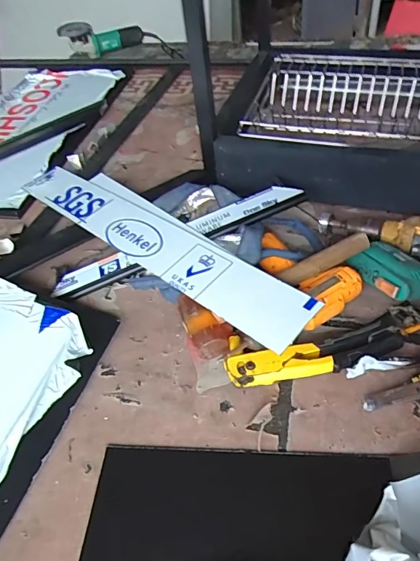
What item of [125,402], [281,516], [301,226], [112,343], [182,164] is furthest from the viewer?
[182,164]

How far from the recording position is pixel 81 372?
0.57 meters

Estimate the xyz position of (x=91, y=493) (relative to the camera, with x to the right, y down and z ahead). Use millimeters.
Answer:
(-136, 244, 470)

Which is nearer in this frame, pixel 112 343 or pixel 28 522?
pixel 28 522

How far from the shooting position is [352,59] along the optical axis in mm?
874

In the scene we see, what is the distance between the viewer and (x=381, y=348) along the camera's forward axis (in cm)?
54.2

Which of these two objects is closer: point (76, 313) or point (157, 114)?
point (76, 313)

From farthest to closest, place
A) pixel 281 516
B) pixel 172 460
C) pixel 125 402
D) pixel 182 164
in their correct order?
pixel 182 164 → pixel 125 402 → pixel 172 460 → pixel 281 516

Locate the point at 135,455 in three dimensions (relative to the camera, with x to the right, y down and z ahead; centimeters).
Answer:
(-8.9, 20.9, 49.3)

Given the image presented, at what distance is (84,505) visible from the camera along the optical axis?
46.1cm

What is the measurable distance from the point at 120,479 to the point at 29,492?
10.6 centimetres

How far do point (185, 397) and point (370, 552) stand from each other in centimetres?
26.4

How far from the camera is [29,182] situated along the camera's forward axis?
2.879 feet

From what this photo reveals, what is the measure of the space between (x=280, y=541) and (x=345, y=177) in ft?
1.74

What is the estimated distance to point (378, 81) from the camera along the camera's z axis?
2.815ft

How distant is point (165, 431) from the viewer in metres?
0.51

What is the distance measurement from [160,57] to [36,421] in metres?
1.21

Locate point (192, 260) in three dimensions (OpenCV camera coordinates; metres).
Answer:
(-0.025, -0.030, 0.611)

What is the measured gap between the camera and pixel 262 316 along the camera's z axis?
0.52m

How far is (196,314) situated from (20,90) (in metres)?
1.05

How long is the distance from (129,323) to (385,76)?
0.72 metres

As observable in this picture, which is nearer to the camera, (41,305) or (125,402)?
(125,402)

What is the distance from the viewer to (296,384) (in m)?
0.53
